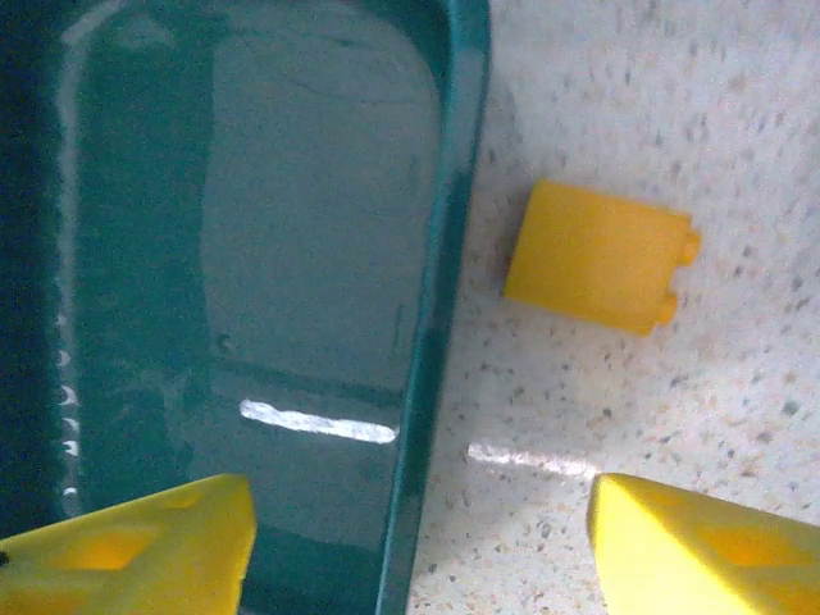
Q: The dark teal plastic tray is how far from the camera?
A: I'd say 16.3 cm.
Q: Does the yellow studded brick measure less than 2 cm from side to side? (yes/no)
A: No.
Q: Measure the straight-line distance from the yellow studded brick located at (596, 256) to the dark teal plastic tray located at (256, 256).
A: About 10.4 cm, straight-line.
